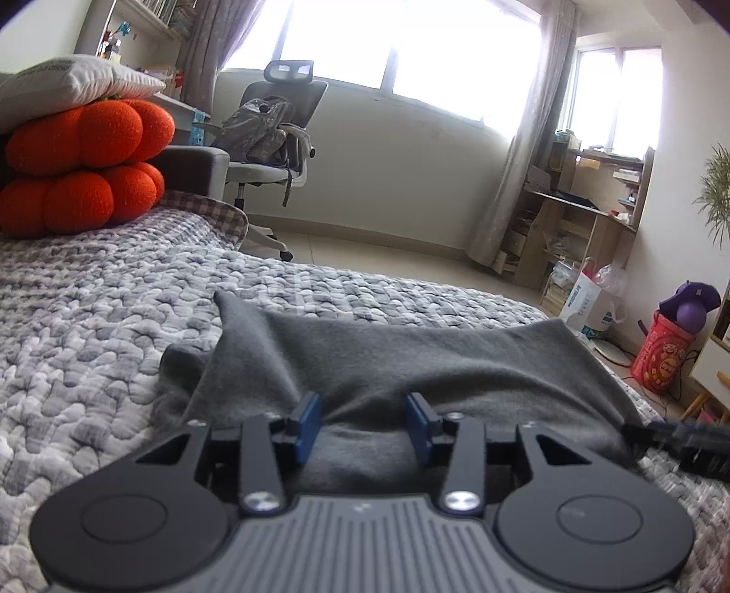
The spot at 470,222 lies at roughly 2462 millimetres from the camera.
The bed at 114,292 is at a depth of 233 millimetres.
The depth of the grey garment at 433,361 is 178 millimetres.
Seen from the camera, the spot at 409,189 lies at a depth of 2291 millimetres.
The range from the camera to the spot at 577,388 is 183 millimetres.
The spot at 183,287 has a depth from the camera of 271 millimetres.
Of the spot at 571,369 and the spot at 338,193, the camera is farther from the spot at 338,193.
From the look of it, the spot at 166,130 is 493 millimetres from the camera.
